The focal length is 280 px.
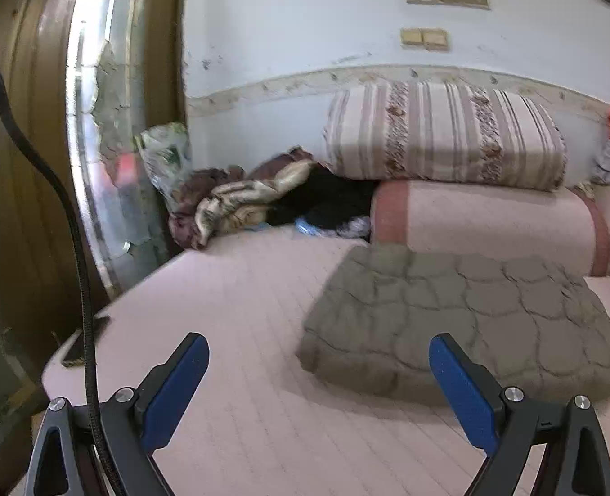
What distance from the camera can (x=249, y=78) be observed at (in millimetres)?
1040

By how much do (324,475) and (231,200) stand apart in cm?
81.8

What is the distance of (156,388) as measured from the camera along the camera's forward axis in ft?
0.233

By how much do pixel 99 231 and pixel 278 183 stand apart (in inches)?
28.05

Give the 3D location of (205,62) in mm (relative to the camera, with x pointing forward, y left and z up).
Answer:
(1073, 498, 908)

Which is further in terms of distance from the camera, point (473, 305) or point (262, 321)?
point (262, 321)

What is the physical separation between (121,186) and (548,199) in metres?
1.504

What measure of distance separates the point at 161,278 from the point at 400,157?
29.61 inches

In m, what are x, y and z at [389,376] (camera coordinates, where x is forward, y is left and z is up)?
(0.284, -0.096, -0.147)

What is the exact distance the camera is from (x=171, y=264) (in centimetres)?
77.2

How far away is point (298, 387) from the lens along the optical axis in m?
0.354

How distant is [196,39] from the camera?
1026 mm

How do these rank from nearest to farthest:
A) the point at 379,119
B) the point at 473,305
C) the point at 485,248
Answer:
the point at 473,305 → the point at 485,248 → the point at 379,119

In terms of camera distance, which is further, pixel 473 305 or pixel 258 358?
pixel 258 358

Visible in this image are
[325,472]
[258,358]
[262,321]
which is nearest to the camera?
[325,472]

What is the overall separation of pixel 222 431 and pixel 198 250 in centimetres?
63.1

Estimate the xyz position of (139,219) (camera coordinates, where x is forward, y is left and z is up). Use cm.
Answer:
(101.3, 69.7, 12.2)

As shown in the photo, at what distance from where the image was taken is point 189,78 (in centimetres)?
107.8

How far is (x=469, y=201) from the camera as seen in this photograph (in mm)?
663

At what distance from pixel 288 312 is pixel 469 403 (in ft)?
1.537

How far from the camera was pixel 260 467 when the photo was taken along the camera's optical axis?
23.8 cm

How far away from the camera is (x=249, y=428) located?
0.289 m

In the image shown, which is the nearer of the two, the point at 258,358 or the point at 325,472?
the point at 325,472
